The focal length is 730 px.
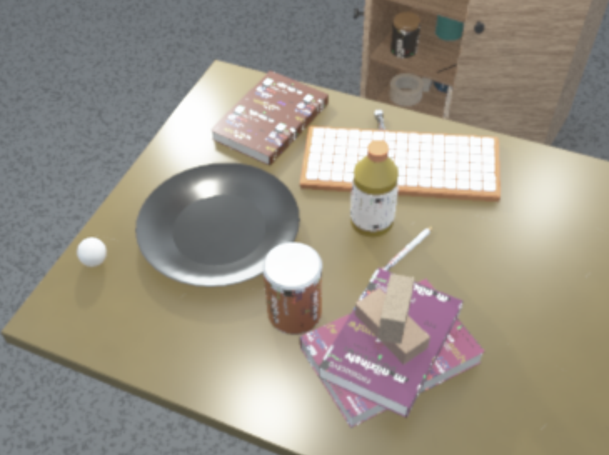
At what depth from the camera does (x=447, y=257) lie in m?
1.054

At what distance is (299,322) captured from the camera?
0.945 m

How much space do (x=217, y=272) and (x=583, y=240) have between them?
525mm

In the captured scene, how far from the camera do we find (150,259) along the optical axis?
1.036 metres

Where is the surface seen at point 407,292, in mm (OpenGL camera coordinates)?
(121, -77, -856)

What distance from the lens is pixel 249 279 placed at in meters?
1.007

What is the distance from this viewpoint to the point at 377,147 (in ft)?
3.257

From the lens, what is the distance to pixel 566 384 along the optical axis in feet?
3.003

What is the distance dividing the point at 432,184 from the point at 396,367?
1.157 feet

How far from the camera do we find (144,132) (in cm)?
245.6

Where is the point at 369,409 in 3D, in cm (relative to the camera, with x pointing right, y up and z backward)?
(7.9, -22.0, -86.6)

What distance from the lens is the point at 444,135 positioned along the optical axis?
1.199 metres

